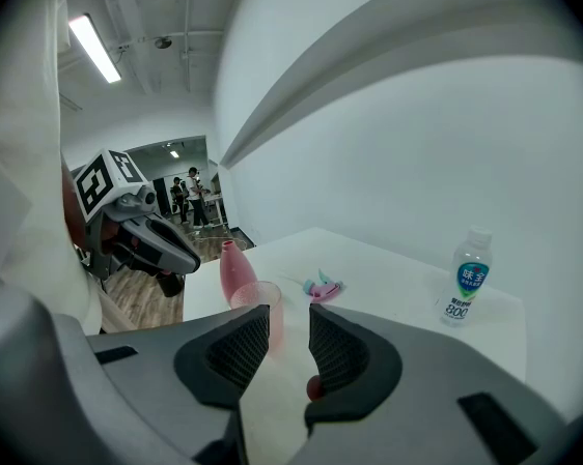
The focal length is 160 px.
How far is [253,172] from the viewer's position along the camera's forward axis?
1.667 meters

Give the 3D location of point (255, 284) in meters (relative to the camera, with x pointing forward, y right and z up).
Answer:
(0.255, -0.060, -0.088)

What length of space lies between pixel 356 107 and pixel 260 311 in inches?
27.30

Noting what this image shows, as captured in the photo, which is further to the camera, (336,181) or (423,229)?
(336,181)

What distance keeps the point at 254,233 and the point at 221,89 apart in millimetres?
2097

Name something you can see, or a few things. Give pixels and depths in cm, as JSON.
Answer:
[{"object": "cup", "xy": [257, 297], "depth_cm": 23.6}]

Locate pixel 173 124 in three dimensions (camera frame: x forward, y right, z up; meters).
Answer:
(2.281, -2.317, 2.120)

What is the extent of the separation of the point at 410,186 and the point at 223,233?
142.18 inches

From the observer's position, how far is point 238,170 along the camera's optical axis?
232.4cm

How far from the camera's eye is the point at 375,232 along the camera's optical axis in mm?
557

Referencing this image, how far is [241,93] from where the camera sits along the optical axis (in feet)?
3.217

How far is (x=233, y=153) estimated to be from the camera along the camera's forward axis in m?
2.174

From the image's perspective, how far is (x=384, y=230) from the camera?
0.521m

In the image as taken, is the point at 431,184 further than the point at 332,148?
No

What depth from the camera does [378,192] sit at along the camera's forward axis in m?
0.509

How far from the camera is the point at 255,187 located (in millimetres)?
1728

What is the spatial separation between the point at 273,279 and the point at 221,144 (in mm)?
2648

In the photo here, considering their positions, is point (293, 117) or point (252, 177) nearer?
point (293, 117)
